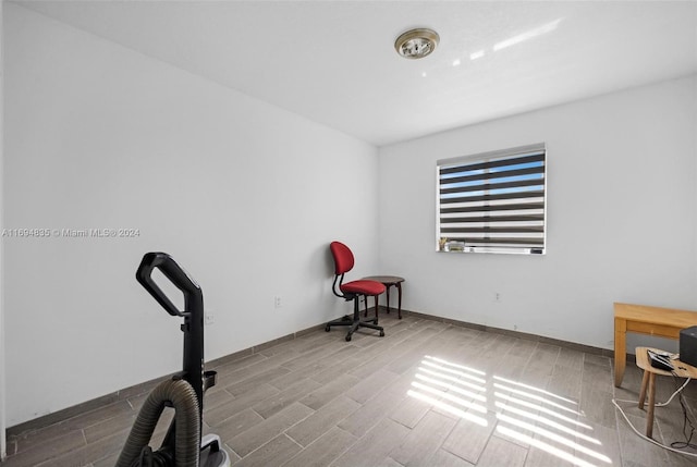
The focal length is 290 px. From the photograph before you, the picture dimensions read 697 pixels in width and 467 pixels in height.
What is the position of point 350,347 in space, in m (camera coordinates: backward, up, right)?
(-3.08, -1.20, 0.02)

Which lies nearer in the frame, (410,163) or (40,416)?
(40,416)

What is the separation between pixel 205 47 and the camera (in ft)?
7.10

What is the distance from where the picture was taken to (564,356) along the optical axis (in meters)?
2.82

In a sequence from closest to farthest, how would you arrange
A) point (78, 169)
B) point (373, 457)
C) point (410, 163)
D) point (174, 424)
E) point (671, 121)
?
point (174, 424) < point (373, 457) < point (78, 169) < point (671, 121) < point (410, 163)

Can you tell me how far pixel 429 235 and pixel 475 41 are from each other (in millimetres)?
2427

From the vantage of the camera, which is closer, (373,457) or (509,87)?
(373,457)

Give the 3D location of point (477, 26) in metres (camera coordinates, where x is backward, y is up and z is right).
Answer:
(-1.93, 1.36, 0.85)

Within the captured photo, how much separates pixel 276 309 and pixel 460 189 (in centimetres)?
273

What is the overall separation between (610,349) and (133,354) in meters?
4.15

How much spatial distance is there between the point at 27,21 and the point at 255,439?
286 centimetres

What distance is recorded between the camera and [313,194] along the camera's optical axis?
3.57m

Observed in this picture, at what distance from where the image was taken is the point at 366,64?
2363 mm

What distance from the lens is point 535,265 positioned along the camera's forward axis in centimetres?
324

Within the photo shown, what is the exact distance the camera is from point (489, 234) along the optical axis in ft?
11.8

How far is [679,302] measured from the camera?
2.52 m

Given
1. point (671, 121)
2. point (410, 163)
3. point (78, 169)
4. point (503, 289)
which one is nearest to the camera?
point (78, 169)

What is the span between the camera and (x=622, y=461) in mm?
1531

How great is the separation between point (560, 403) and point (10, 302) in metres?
3.59

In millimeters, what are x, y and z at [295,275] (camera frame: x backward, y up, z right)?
(-3361, -489, -608)

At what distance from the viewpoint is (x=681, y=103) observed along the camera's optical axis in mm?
2500

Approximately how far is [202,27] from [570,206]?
3.62 metres

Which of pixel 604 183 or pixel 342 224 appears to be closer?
pixel 604 183
